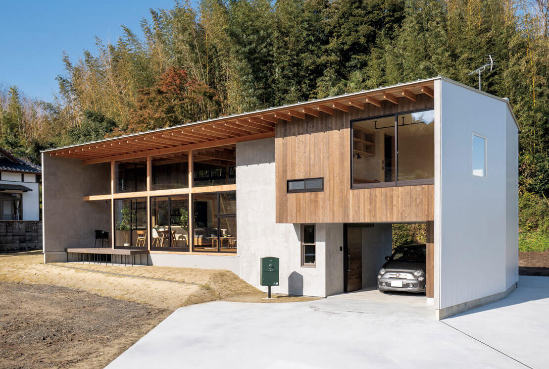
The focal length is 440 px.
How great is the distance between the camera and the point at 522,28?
65.0ft

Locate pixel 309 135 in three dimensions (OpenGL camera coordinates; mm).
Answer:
(868, 1199, -10797)

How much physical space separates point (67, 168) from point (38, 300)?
7182 millimetres

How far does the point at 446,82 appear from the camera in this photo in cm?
862

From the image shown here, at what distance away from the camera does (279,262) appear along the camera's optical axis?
11.9m

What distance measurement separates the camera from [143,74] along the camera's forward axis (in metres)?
26.7

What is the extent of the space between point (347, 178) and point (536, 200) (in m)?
13.8

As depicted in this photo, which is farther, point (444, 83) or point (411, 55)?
point (411, 55)

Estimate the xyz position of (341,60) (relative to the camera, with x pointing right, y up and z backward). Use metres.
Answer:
(4.14, 7.60, -26.84)

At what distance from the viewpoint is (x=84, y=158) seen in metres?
17.5

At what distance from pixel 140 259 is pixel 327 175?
325 inches

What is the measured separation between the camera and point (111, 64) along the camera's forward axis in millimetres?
30531

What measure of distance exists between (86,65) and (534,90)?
96.9ft

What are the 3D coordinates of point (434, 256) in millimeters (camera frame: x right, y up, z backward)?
(3045, -1363, -8297)

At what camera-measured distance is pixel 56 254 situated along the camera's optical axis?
54.3 ft

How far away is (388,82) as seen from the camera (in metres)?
20.8

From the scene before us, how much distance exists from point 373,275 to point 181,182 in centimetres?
691

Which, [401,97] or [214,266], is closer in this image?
[401,97]

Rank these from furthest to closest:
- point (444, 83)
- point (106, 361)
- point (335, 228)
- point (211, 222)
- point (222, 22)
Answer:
point (222, 22) > point (211, 222) > point (335, 228) > point (444, 83) > point (106, 361)

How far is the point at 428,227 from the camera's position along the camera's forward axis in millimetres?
9539

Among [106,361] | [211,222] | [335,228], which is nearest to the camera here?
[106,361]

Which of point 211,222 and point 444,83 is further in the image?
point 211,222

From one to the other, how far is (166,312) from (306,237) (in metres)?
4.00
